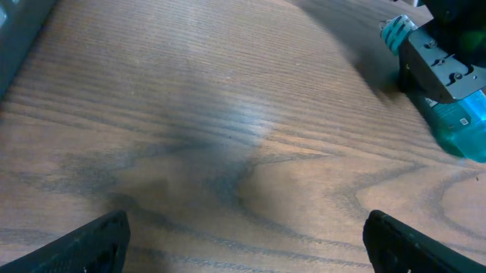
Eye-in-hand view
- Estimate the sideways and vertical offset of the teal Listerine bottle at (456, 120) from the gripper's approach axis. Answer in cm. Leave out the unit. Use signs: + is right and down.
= 21, 2
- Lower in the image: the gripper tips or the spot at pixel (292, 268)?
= the spot at pixel (292, 268)
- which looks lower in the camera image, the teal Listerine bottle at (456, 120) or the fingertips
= the fingertips
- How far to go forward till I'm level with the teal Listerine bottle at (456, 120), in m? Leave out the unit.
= 0.16
